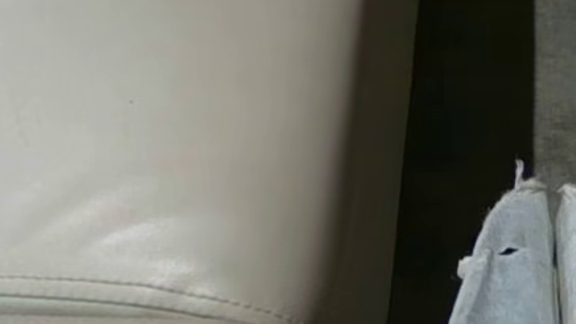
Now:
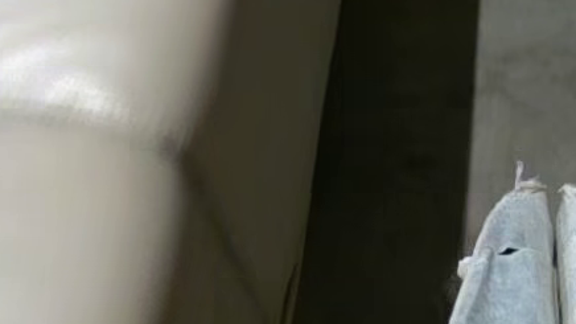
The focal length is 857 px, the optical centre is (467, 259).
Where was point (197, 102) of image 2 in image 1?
[316, 281]
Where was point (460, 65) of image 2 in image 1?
[517, 132]
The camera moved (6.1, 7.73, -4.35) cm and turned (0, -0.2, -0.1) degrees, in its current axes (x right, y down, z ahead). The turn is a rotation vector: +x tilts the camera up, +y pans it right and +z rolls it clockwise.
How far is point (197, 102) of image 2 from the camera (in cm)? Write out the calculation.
Match in image 1: (316, 281)
Lens distortion: small
Without the rotation = (316, 281) rotated by (0, 0.2, 0.1) degrees = (319, 281)
Disparity in y = 281 - 102 = 179 px
Pixels from centre = 281 - 259 = 22 px
Depth = (focal length * move down - pixels from centre * move ahead) / disparity = (857 * 7.73 - 22 * (-4.35)) / 179 = (6624.61 - (-95.7)) / 179 = 6720.31 / 179 = 37.5 cm
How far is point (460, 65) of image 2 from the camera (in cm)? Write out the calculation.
Match in image 1: (517, 132)
Lens distortion: small
Without the rotation = (517, 132) rotated by (0, 0.2, 0.1) degrees = (520, 132)
Disparity in y = 132 - 65 = 67 px
Pixels from centre = 132 - 259 = -127 px
Depth = (focal length * move down - pixels from centre * move ahead) / disparity = (857 * 7.73 - (-127) * (-4.35)) / 67 = (6624.61 - 552.45) / 67 = 6072.16 / 67 = 90.6 cm
